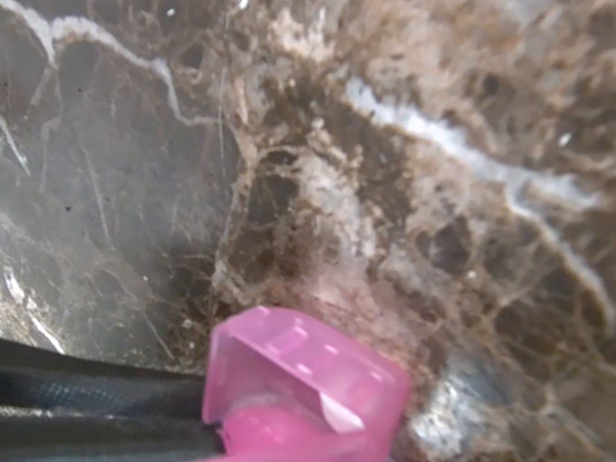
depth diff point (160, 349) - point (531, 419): 62 millimetres
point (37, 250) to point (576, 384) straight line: 183 millimetres
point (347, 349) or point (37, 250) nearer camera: point (347, 349)
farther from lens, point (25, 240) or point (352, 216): point (25, 240)
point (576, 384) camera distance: 71 millimetres
